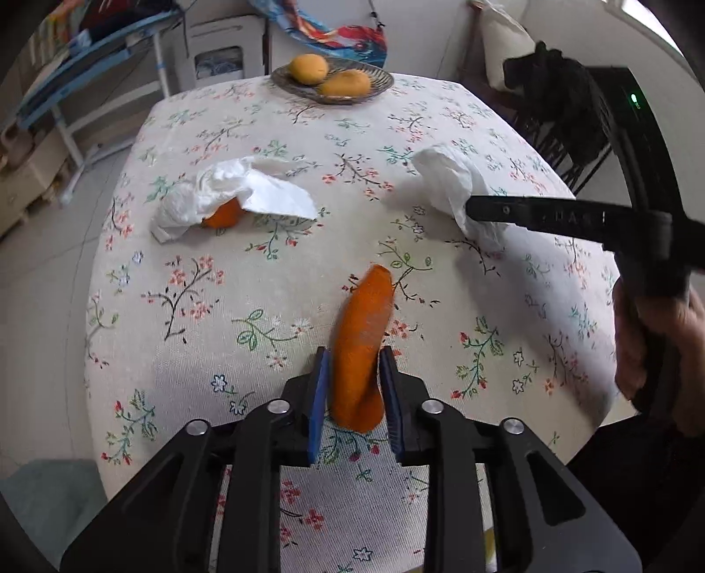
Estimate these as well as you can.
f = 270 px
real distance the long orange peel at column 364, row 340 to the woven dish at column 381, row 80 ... 32.1 cm
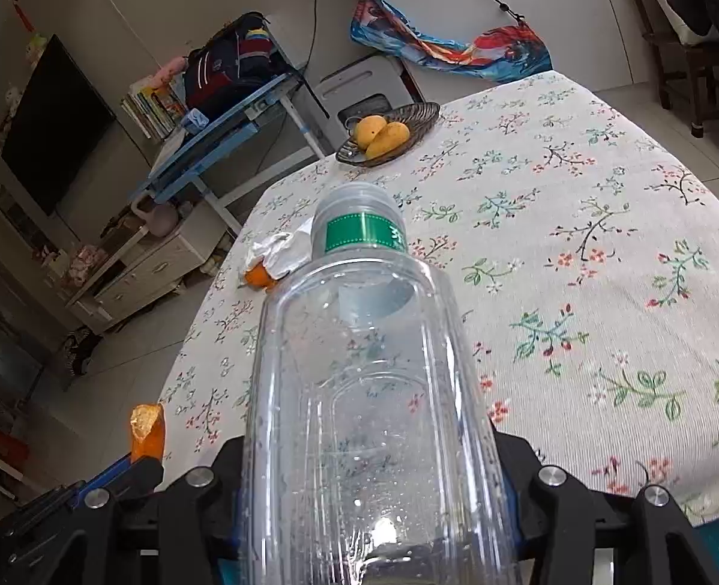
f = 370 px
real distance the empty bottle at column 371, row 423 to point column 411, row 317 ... 3.1 cm
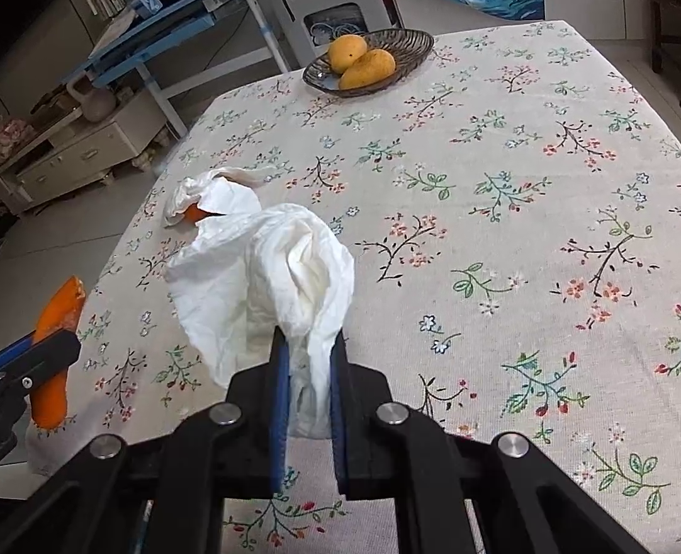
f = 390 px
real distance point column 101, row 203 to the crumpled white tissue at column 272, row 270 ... 181.7 cm
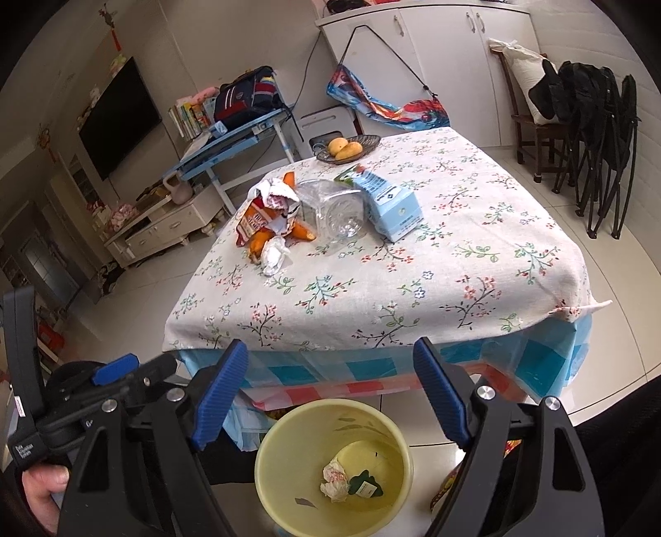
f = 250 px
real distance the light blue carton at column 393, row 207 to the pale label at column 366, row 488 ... 50.5 cm
